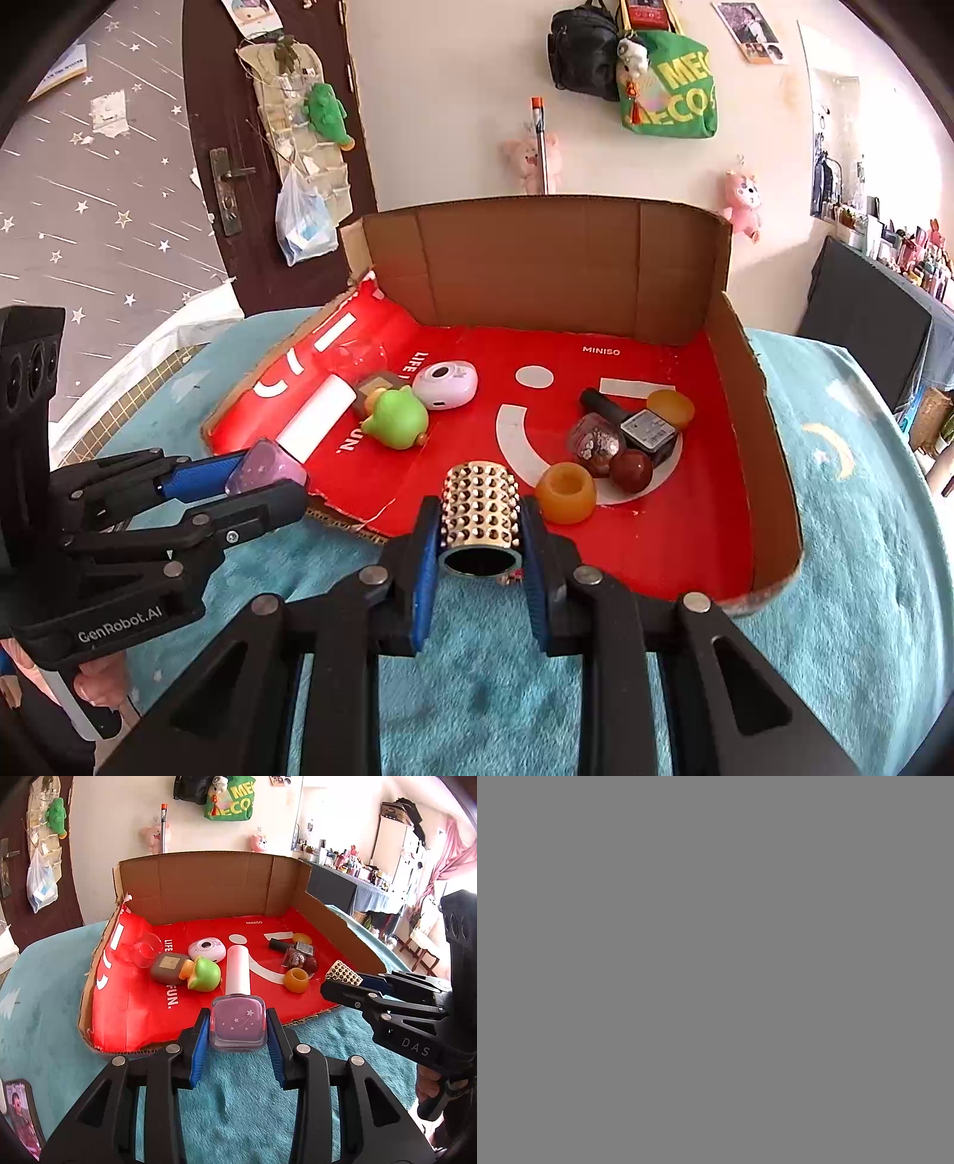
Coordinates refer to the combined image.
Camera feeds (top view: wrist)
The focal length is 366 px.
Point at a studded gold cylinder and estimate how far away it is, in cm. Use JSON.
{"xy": [480, 514], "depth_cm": 10.3}
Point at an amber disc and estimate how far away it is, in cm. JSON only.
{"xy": [671, 409], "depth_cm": 23.2}
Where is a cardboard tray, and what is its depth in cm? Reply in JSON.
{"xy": [769, 418], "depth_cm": 13.9}
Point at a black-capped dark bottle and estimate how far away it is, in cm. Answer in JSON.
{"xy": [641, 427], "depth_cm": 21.8}
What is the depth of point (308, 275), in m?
1.045
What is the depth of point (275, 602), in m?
0.065
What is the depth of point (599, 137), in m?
0.923
